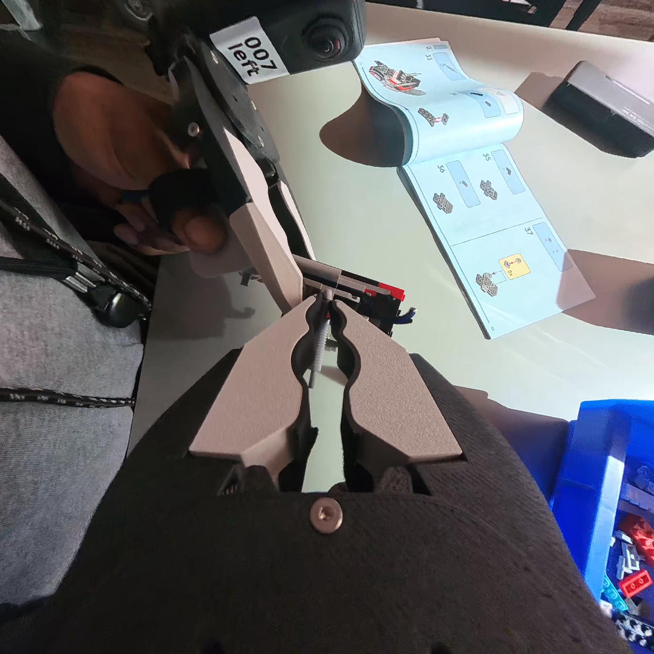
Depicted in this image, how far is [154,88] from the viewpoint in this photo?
126.5cm

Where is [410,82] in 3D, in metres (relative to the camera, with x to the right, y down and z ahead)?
(0.097, -0.283, 0.317)

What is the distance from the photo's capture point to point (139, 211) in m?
0.170

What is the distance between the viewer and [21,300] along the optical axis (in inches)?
5.08

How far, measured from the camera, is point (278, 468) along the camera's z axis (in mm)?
74

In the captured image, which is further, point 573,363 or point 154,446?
point 573,363

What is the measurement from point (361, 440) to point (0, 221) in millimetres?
179

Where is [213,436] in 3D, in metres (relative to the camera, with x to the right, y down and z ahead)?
(-0.028, 0.027, 0.068)

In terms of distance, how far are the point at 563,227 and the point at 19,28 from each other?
1868 millimetres

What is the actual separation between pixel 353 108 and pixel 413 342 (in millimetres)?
267

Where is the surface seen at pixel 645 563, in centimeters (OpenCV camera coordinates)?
(24.2, 18.0, 20.9)

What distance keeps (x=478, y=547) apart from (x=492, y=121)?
0.360m

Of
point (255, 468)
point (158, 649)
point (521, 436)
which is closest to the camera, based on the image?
point (158, 649)

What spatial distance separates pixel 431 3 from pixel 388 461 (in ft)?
4.111

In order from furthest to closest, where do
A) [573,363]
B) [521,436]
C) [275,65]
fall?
[573,363] → [521,436] → [275,65]

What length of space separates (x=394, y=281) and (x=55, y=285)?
23.5cm

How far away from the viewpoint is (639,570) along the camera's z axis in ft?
0.669

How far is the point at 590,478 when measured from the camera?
0.594ft

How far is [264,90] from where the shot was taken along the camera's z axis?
29.6 centimetres

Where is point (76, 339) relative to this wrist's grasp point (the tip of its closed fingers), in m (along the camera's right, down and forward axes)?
(-0.142, 0.022, 0.004)

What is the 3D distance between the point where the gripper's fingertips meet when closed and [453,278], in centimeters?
16.6

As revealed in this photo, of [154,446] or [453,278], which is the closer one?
[154,446]

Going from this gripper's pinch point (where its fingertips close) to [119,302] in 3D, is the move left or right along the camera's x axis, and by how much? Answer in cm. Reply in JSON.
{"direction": "left", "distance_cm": 13.7}

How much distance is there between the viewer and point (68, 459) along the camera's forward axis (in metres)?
0.148

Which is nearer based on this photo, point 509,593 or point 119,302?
point 509,593

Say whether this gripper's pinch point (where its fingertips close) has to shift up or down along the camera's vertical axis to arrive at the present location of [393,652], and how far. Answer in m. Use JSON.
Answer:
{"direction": "down", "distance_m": 0.059}

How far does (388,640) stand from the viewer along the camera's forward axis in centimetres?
3.8
